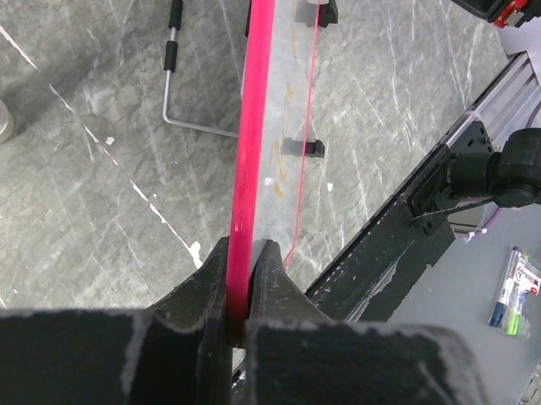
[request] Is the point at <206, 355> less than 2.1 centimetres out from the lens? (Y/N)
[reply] N
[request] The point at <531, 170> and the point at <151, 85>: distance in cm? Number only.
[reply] 41.4
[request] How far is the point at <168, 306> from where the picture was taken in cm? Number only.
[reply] 7.9
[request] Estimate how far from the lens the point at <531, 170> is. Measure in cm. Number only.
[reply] 41.1
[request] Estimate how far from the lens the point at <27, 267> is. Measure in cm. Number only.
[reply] 28.5
